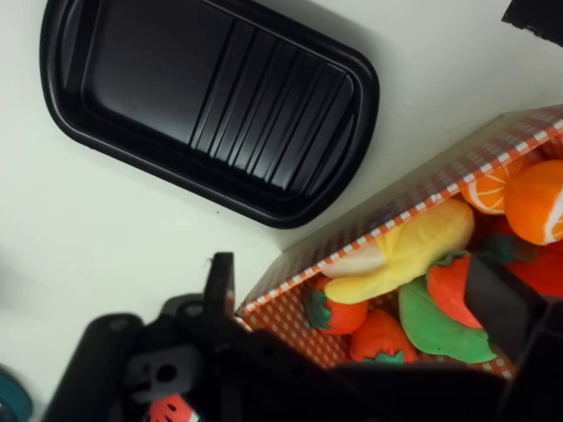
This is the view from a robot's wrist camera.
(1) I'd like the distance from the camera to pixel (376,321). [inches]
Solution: 15 in
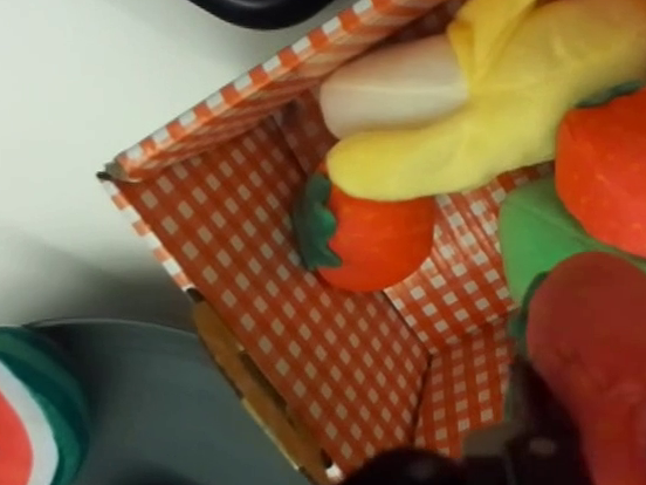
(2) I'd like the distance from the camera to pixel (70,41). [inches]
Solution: 15 in
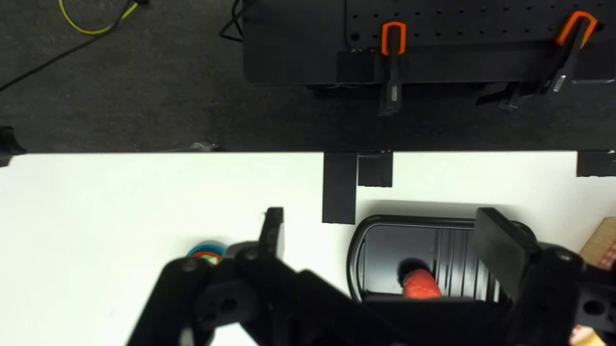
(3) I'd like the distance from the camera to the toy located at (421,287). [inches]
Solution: 19 in
